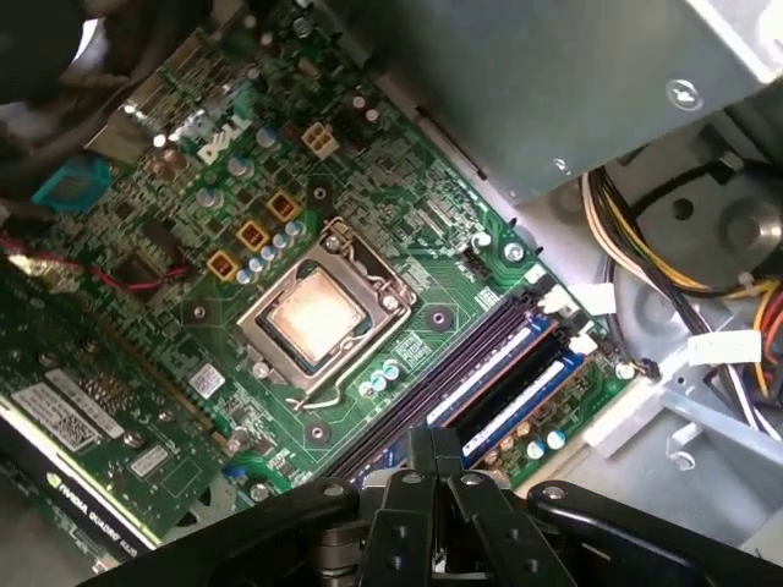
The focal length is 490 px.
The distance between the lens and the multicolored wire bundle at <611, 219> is 20 centimetres.
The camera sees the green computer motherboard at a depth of 21 centimetres.
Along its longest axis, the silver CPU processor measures 7 centimetres.
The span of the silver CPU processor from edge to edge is 5 centimetres.
